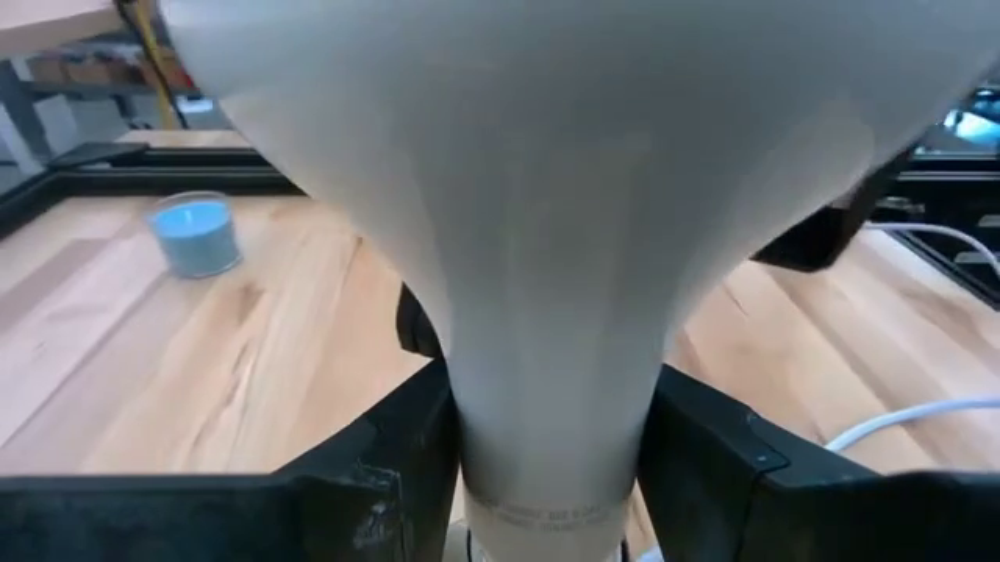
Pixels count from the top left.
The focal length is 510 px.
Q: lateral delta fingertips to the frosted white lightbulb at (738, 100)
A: Right: 0.5in
